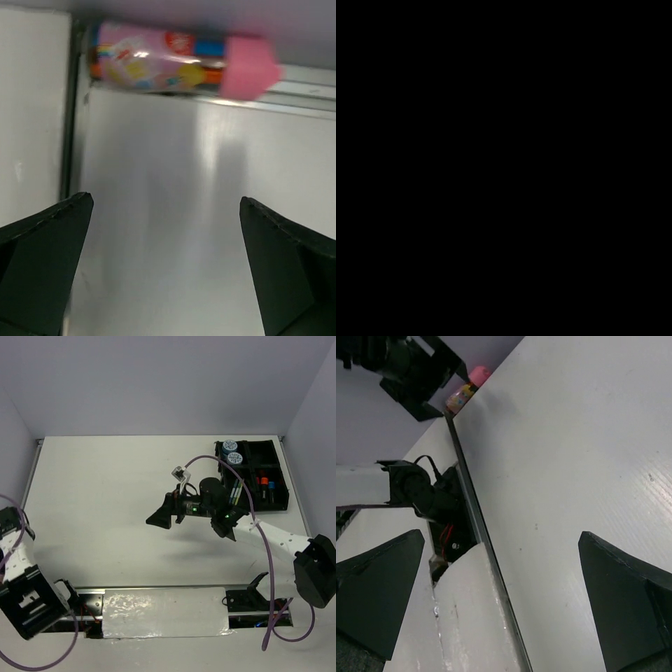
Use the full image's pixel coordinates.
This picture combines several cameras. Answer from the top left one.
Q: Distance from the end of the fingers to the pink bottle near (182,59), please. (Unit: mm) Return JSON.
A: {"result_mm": 92}
